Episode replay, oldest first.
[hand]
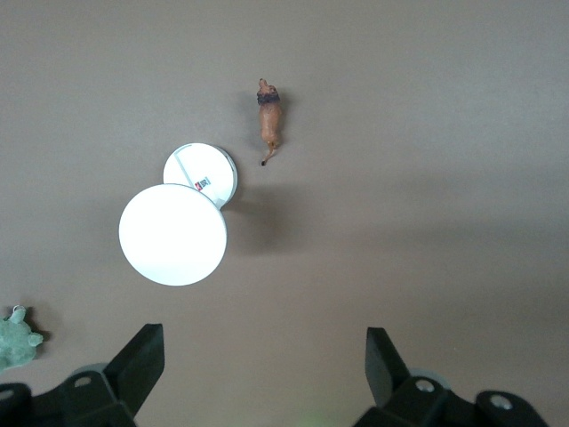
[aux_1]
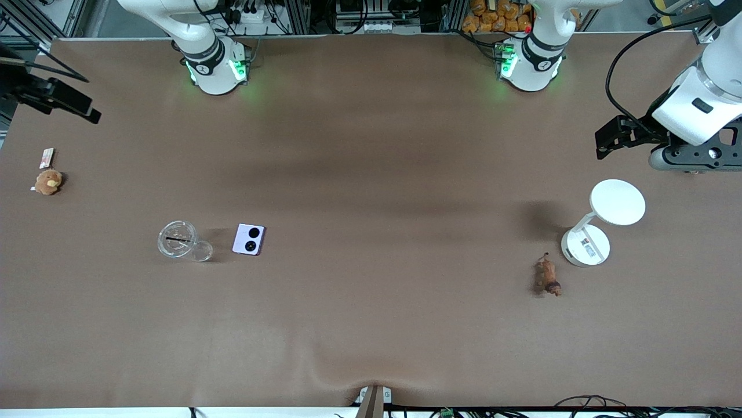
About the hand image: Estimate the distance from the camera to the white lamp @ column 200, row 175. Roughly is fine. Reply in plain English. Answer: Somewhere near 57 cm.
